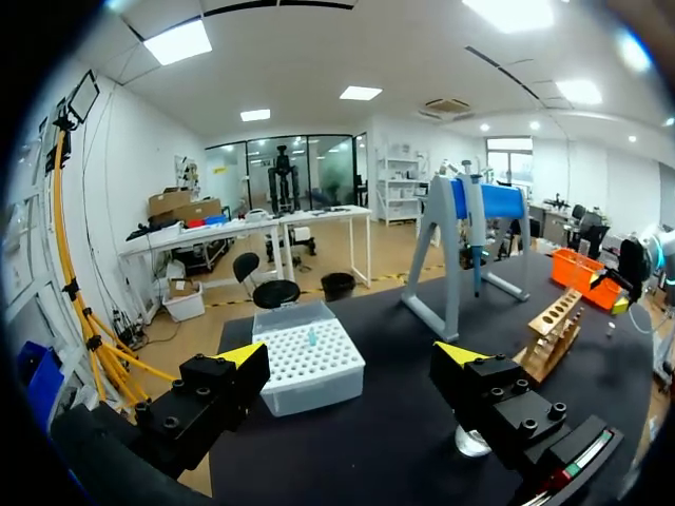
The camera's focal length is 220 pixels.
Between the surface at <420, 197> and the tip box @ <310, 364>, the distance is 3.5 meters.
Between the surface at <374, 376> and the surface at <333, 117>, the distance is 5.6 meters.
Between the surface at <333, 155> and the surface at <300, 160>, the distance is 0.9 meters.
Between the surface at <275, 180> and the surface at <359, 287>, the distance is 1.9 meters.
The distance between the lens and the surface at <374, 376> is 0.3 meters.
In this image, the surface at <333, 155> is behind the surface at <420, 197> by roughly 2.2 meters.
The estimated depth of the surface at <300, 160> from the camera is 5.3 meters.
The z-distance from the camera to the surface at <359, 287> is 2.2 meters.
